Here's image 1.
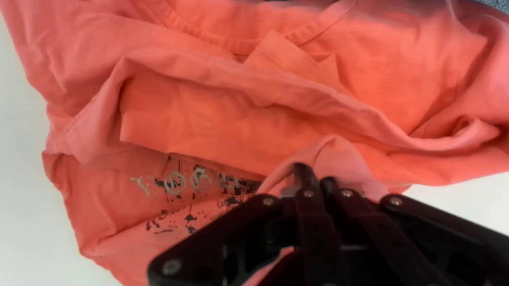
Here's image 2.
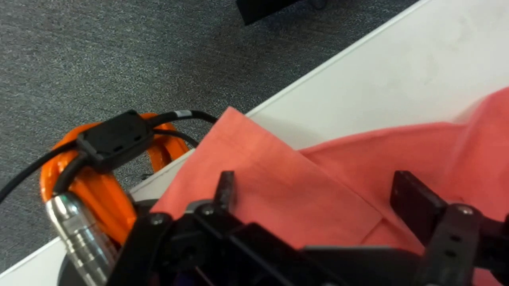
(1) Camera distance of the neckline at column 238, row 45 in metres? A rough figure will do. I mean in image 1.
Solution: 0.23
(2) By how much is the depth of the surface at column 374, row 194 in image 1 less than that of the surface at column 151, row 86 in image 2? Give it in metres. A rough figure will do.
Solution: 0.85
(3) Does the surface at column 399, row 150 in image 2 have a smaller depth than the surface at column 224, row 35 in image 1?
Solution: Yes
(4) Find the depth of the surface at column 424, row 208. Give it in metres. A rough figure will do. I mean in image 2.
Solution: 0.13
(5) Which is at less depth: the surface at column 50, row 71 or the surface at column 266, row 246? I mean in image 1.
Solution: surface at column 266, row 246
